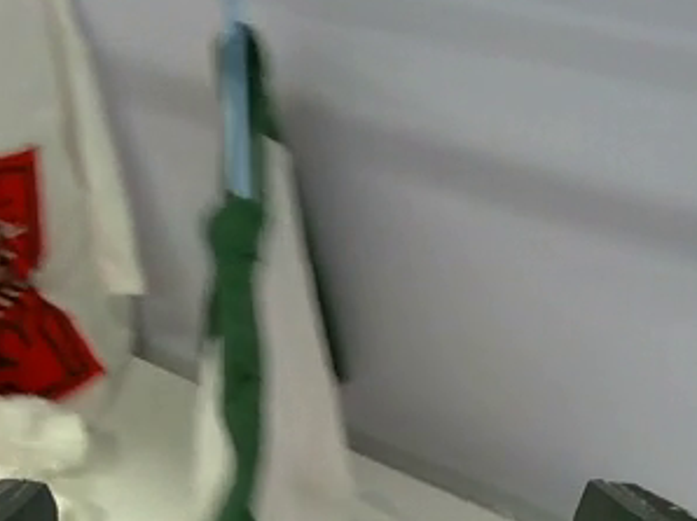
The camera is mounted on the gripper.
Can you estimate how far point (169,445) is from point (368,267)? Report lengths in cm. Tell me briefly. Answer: distance from point (368,267) to point (169,445) is roughly 23.2cm
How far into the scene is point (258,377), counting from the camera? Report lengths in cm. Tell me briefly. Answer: In camera coordinates, point (258,377) has a depth of 35.6cm.
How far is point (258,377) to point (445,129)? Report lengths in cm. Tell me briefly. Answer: Measured in 3D, the distance from point (258,377) to point (445,129) is 29.9cm.
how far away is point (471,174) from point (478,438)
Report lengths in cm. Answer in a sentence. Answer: The vector from point (478,438) to point (471,174) has a length of 23.7cm.
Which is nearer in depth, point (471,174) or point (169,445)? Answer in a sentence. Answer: When point (471,174) and point (169,445) are compared by distance to the camera, the closer is point (471,174).
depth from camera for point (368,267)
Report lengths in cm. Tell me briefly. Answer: The distance from the camera to point (368,267) is 70.3cm.
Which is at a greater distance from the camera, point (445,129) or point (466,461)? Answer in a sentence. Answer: When point (445,129) and point (466,461) are compared by camera distance, the farther is point (466,461).
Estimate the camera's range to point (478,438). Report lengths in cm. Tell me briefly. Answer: The estimated depth of point (478,438) from the camera is 74.1cm.
